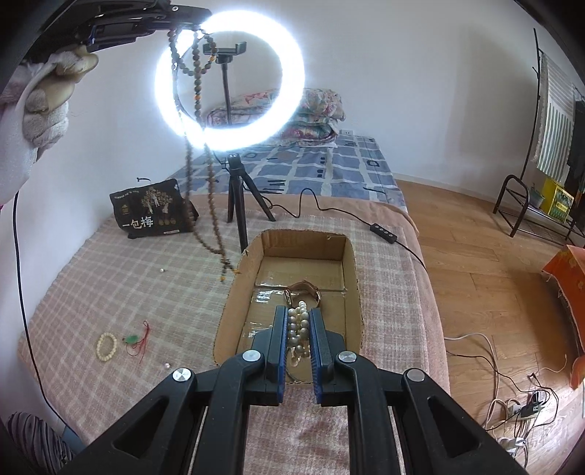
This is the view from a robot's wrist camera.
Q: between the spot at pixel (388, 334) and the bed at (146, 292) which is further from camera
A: the bed at (146, 292)
